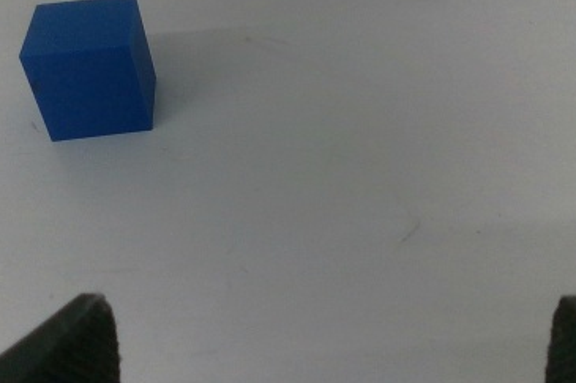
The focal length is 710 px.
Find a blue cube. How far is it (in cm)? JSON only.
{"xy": [89, 68], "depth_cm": 34.1}
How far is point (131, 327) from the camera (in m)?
0.277
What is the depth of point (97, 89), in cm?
34.9
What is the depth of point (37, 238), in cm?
31.6
